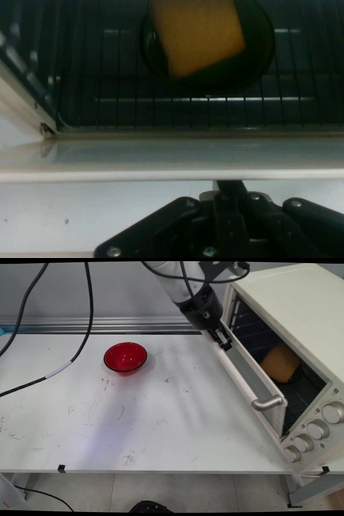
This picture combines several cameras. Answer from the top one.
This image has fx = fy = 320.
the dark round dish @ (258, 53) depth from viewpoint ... 0.38 meters
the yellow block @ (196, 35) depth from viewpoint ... 0.37 meters
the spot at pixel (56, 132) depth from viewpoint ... 0.39 meters
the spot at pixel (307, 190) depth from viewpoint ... 0.43 meters
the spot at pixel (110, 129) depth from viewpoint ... 0.41 meters
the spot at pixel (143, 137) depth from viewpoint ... 0.40 meters
